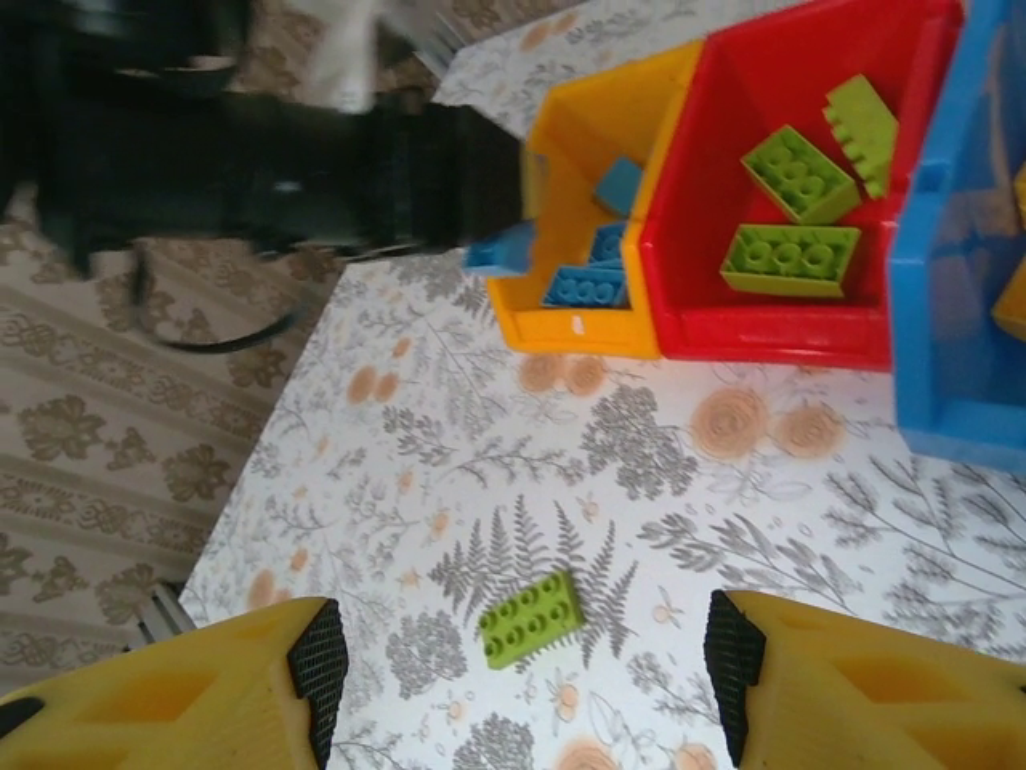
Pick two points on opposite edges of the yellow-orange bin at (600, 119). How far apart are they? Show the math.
True span: about 18.1 cm
Opposite edges: (569, 352), (607, 71)
Apparent span = sqrt((607 - 569)^2 + (352 - 71)^2) = 284 px
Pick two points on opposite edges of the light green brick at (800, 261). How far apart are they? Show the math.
True span: about 6.3 cm
Opposite edges: (727, 258), (849, 263)
Apparent span = sqrt((849 - 727)^2 + (263 - 258)^2) = 122 px
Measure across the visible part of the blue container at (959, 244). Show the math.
True span: about 14.3 cm
Opposite edges: (957, 50), (957, 459)
Apparent span = 459 - 50 = 409 px
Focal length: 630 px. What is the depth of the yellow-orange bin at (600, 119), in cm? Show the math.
Depth = focal length * true span / apparent span = 630 * 18.1 / 284 = 40.2 cm
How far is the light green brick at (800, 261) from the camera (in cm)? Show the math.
Depth = focal length * true span / apparent span = 630 * 6.3 / 122 = 32.5 cm
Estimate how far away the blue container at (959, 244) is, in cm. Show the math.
Depth = focal length * true span / apparent span = 630 * 14.3 / 409 = 22.0 cm
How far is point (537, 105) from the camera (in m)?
0.591
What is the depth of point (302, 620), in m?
0.080
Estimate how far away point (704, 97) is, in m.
0.338
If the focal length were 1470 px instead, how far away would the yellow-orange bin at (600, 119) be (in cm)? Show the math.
Depth = focal length * true span / apparent span = 1470 * 18.1 / 284 = 93.7 cm
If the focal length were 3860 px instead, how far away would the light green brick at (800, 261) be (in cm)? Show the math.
Depth = focal length * true span / apparent span = 3860 * 6.3 / 122 = 199.3 cm
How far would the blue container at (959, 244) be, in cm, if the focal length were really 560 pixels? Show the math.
Depth = focal length * true span / apparent span = 560 * 14.3 / 409 = 19.6 cm
